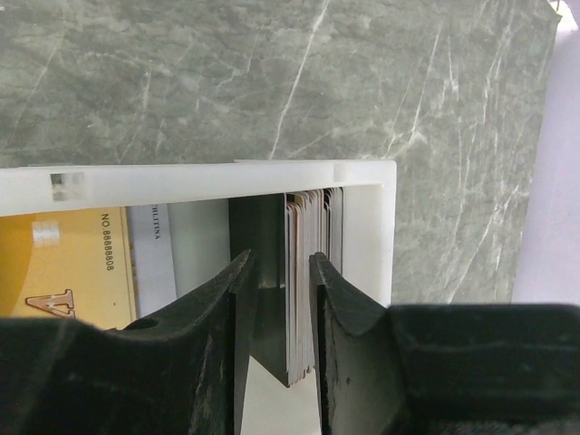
how far away is the white box at (368, 227) from the gold card at (72, 263)
(Unit: cm) Answer in JSON.
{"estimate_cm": 13}

Find which of the surface at (203, 366) and the gold card at (72, 263) lies farther from the camera. Answer in JSON.
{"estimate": "gold card at (72, 263)"}

Estimate how far from the lens the white box at (368, 227) is. (Unit: cm) Answer in JSON.
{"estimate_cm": 16}

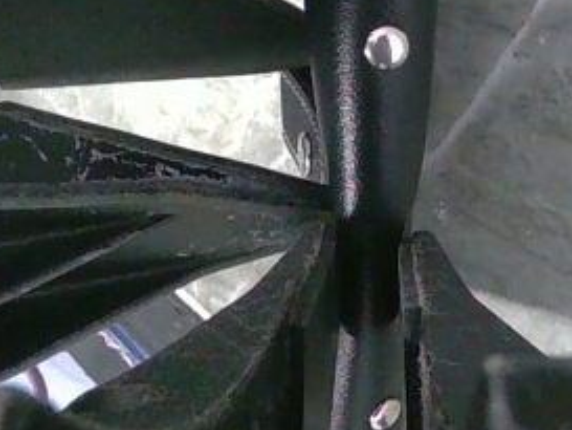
how far away is the card holder at (371, 43) from the surface at (162, 76)
(Unit: cm) Answer in JSON.
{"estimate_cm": 8}

Find which of the card holder at (371, 43) and the surface at (68, 223) lies farther from the camera. Answer in JSON.
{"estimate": "surface at (68, 223)"}

Estimate how far from the lens the surface at (32, 30) is. (Unit: cm) Answer in JSON.
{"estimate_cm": 17}

